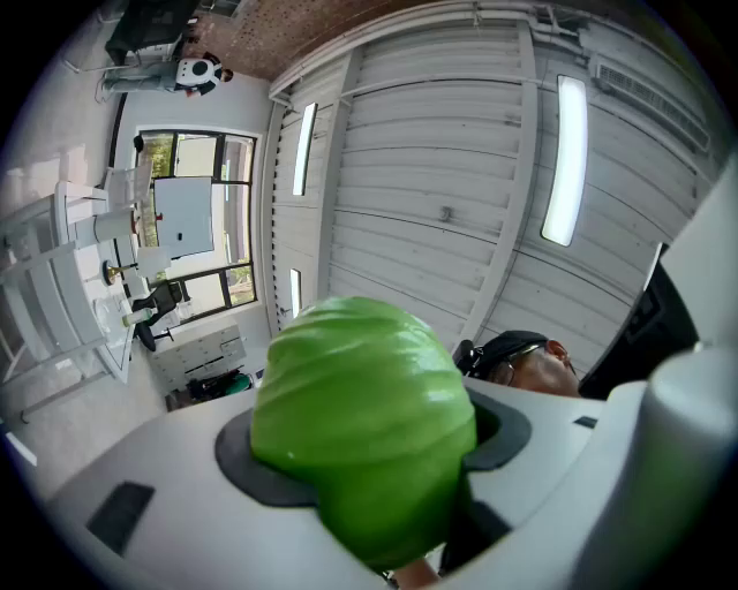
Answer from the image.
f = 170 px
The spot at (520, 195) appears at a camera distance of 3 ft.
The estimated depth of the spot at (498, 226) from the camera is 4 ft.
Relative to the camera, the spot at (318, 175) sits at a depth of 7 ft.
The spot at (396, 138) is at a depth of 5 ft.
Depth comparison of the spot at (483, 239) and the spot at (272, 182): the farther is the spot at (272, 182).
Relative to the camera, the spot at (443, 220) sits at a depth of 5 ft.
The direct distance between the spot at (318, 175) and the spot at (520, 195) works out to 8 ft.
